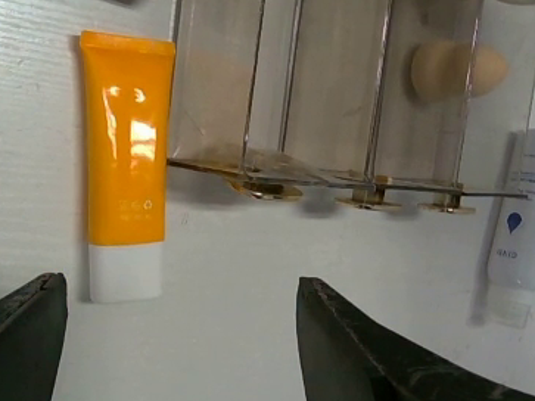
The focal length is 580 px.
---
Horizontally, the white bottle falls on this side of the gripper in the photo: right
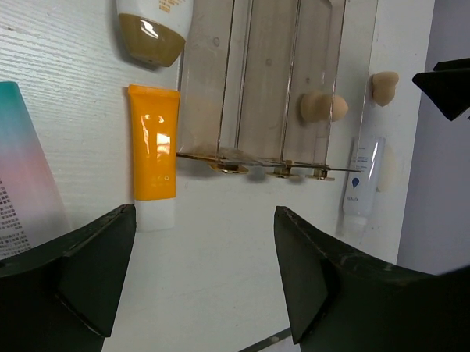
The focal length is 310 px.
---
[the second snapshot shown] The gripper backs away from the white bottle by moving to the left.
